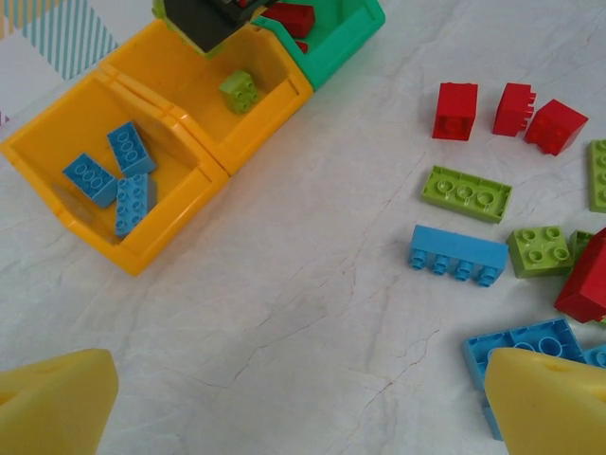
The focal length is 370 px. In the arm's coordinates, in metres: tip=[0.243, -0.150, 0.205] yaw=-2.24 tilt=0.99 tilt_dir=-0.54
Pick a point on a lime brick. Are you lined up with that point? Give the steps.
Lime brick: pixel (540, 253)
Where the gripper would land if lowered straight down: (353, 415)
Error right in the image ≈ 0.139 m
Error up in the image ≈ 0.096 m
Image right, in the arm's axes = (cos(yaw), sin(yaw)) = (cos(-2.24), sin(-2.24)) = (-0.620, -0.784)
Image up, in the arm's axes = (-sin(yaw), cos(yaw)) = (0.784, -0.620)
Move = error right × image right + error up × image up = 0.139 × (-0.620, -0.784) + 0.096 × (0.784, -0.620) = (-0.011, -0.168) m
Goal = tip + move = (0.243, -0.150) + (-0.011, -0.168) = (0.232, -0.318) m
Length of the move = √((-0.011)² + (-0.168)²) = 0.168 m
Lined up (within 0.02 m)? 0.168 ≥ 0.02, so no
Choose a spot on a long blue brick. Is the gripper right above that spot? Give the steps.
Long blue brick: pixel (552, 336)
Where the gripper would land if lowered straight down: (353, 415)
Error right in the image ≈ 0.134 m
Error up in the image ≈ 0.042 m
Image right, in the arm's axes = (cos(yaw), sin(yaw)) = (cos(-2.24), sin(-2.24)) = (-0.620, -0.784)
Image up, in the arm's axes = (-sin(yaw), cos(yaw)) = (0.784, -0.620)
Move = error right × image right + error up × image up = 0.134 × (-0.620, -0.784) + 0.042 × (0.784, -0.620) = (-0.050, -0.131) m
Goal = tip + move = (0.243, -0.150) + (-0.050, -0.131) = (0.193, -0.281) m
Length of the move = √((-0.050)² + (-0.131)²) = 0.140 m
Lined up (within 0.02 m)? 0.140 ≥ 0.02, so no
